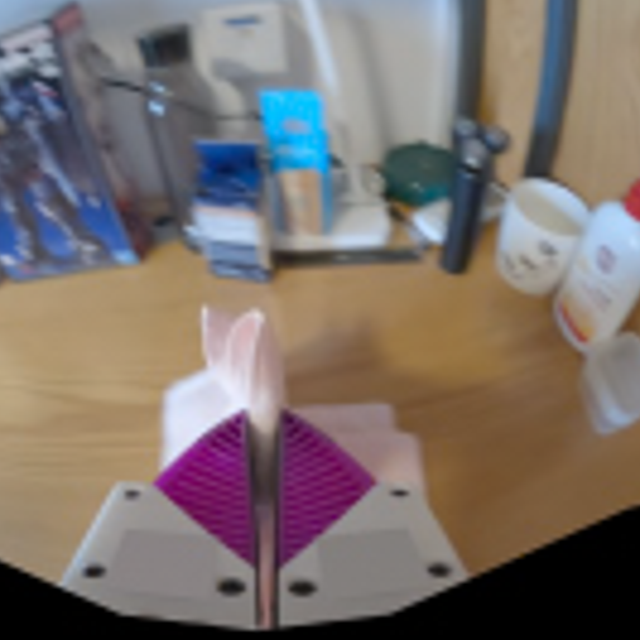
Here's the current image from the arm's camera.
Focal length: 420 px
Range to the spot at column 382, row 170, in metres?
0.517 meters
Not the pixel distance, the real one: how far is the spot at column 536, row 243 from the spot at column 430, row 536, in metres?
0.352 meters
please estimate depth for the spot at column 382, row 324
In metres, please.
0.407 meters
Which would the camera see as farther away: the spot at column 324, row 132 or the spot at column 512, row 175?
The spot at column 512, row 175
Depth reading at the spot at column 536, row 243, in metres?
0.364 meters
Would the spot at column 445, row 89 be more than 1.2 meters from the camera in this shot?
No
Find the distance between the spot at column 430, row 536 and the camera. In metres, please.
0.088 meters
